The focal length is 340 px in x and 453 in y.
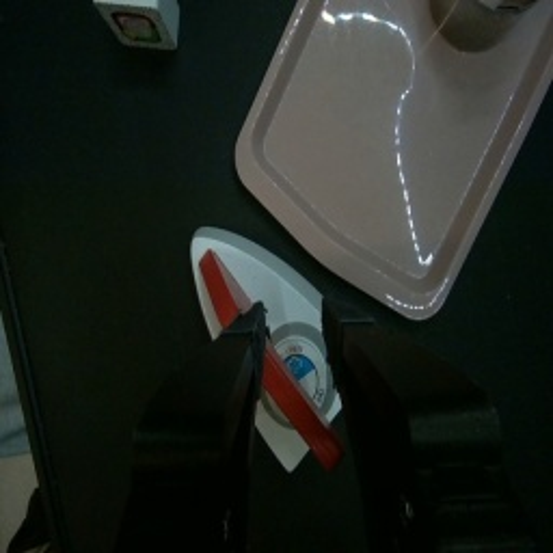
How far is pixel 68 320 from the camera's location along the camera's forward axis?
0.220m

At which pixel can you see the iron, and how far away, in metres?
[275, 299], 0.188 metres

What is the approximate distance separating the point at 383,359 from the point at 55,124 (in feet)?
0.786

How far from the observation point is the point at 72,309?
0.220m

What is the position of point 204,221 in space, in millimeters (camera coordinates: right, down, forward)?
(-48, -26, 219)

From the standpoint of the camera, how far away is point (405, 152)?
215 millimetres

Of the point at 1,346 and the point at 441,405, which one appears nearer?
the point at 441,405

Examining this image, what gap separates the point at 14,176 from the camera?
0.223 meters

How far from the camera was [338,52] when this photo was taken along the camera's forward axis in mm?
218

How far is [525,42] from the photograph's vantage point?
0.214m

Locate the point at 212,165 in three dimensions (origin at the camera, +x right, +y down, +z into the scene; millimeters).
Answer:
(-43, -53, 220)

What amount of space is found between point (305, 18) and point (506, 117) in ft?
0.447

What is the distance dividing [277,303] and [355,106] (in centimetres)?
10.9

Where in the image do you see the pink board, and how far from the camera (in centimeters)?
[385, 147], 21.5 centimeters

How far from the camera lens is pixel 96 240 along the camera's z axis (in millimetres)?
221

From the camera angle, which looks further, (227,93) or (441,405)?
(227,93)

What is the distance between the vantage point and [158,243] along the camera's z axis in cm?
22.0

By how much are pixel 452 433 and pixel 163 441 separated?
0.061 metres
